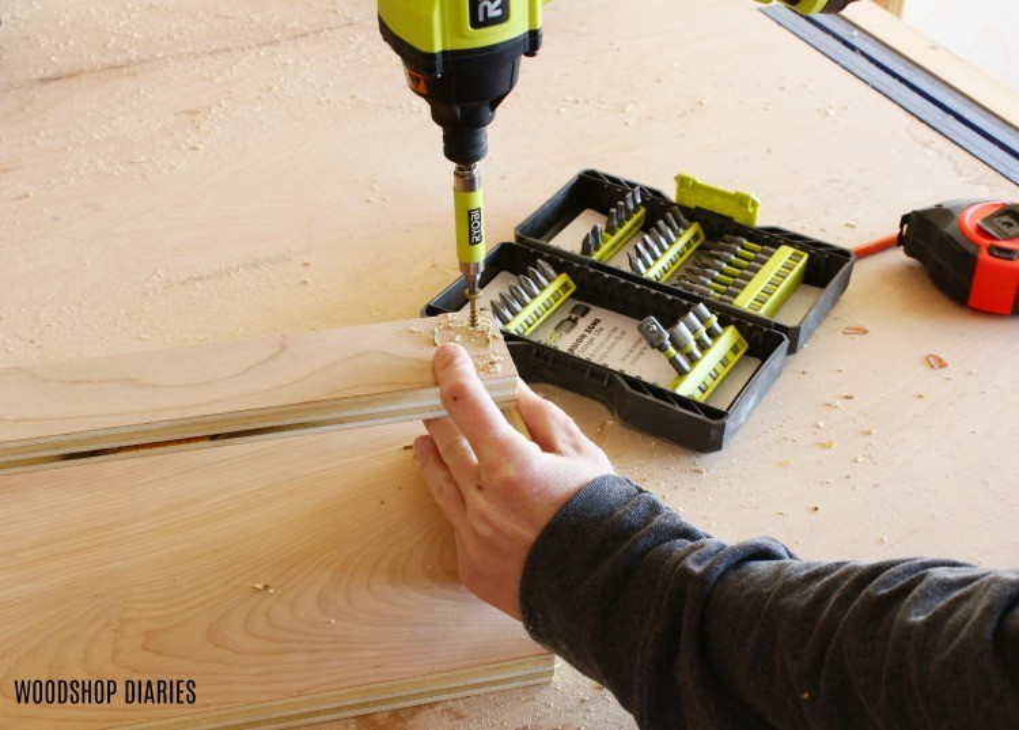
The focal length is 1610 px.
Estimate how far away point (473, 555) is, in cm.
55.5
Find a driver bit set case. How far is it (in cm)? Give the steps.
Pixel: (655, 301)
Edges: (451, 284), (826, 313)
Apparent size = √((826 - 451)² + (313 - 284)²) = 376 px
Actual size ≈ 16.2 cm
Distance = focal length × actual size / apparent size = 1610 × 16.2 / 376 = 69.4 cm
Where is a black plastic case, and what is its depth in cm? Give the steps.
Pixel: (651, 301)
Edges: (451, 284), (798, 345)
Apparent size = √((798 - 451)² + (345 - 284)²) = 352 px
Actual size ≈ 14.8 cm
Distance = focal length × actual size / apparent size = 1610 × 14.8 / 352 = 67.7 cm
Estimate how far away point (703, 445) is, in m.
0.638
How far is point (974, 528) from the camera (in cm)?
60.7
